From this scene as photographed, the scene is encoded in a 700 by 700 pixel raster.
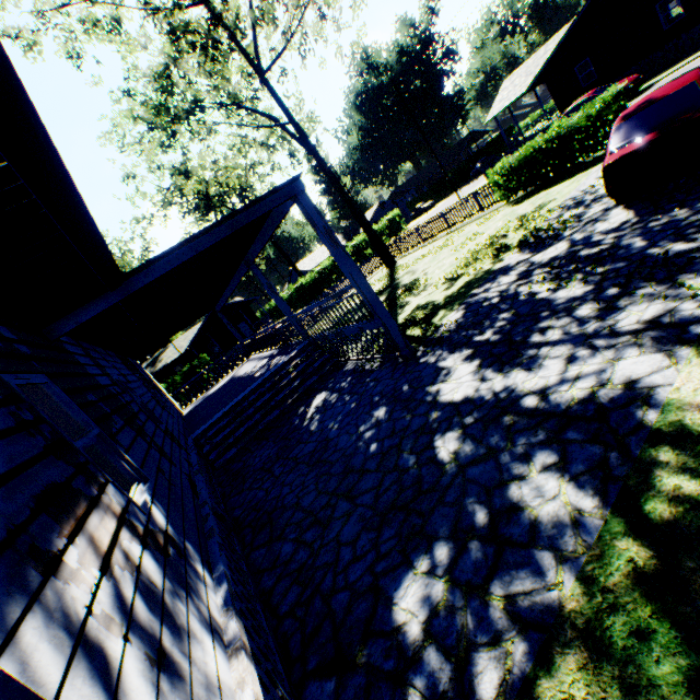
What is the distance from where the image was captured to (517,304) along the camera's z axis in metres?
6.83

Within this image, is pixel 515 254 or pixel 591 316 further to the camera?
pixel 515 254

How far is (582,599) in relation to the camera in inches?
93.5

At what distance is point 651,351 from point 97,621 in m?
5.08

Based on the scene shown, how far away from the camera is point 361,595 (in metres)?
3.48

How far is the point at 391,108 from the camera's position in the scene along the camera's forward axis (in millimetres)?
70438

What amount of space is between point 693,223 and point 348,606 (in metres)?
7.21

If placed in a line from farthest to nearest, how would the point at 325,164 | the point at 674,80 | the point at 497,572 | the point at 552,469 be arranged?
the point at 325,164, the point at 674,80, the point at 552,469, the point at 497,572

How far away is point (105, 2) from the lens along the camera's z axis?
50.4ft

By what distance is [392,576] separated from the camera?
3.44m

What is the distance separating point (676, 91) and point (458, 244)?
9449 millimetres

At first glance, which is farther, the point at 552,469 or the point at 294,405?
the point at 294,405

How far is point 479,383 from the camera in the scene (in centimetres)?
534

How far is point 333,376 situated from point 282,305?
10.5 ft

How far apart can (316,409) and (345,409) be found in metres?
1.40

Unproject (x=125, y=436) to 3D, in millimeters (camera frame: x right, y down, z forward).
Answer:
(-2877, 1113, 4480)

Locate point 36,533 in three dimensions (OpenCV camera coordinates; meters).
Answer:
(-1.52, 0.89, 1.70)

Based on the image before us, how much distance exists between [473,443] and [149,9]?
74.2 ft

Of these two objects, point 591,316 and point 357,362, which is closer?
point 591,316

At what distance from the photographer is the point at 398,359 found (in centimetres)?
834

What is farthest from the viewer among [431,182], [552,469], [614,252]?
[431,182]

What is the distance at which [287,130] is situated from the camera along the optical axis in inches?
878

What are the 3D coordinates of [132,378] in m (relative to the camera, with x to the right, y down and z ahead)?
(-6.32, 0.84, 10.19)
